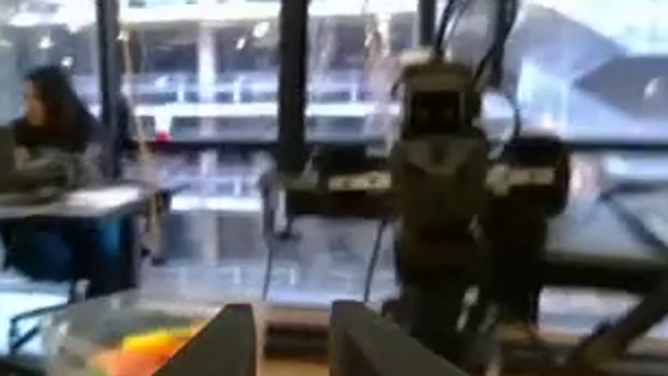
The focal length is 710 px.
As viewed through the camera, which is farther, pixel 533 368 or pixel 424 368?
pixel 533 368

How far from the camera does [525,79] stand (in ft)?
10.190

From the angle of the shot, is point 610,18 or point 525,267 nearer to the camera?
point 525,267

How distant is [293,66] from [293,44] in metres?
0.035

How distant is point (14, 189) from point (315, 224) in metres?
1.441

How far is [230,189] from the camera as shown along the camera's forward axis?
3.288m

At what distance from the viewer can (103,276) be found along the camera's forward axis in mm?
2321

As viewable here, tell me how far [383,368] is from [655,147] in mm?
3245

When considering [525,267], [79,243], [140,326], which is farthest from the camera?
[79,243]

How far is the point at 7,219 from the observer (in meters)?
1.928

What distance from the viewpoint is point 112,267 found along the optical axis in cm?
230.4

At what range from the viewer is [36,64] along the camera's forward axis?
3252mm

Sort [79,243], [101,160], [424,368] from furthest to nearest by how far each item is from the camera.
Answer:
[101,160], [79,243], [424,368]

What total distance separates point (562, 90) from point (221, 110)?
145.6 centimetres

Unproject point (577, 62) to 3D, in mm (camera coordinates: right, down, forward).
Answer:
(973, -508, 3065)

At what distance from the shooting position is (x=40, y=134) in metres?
2.463

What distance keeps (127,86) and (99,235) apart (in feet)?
4.120

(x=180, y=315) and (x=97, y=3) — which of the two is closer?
(x=180, y=315)

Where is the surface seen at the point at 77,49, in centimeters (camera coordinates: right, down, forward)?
(-121.7, -65.8, 323.4)

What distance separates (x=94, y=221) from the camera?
76.68 inches

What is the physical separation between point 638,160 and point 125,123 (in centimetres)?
223.1

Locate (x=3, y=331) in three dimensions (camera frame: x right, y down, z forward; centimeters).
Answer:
(-141.8, 61.4, 284.4)

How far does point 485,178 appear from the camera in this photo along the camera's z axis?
0.565 meters
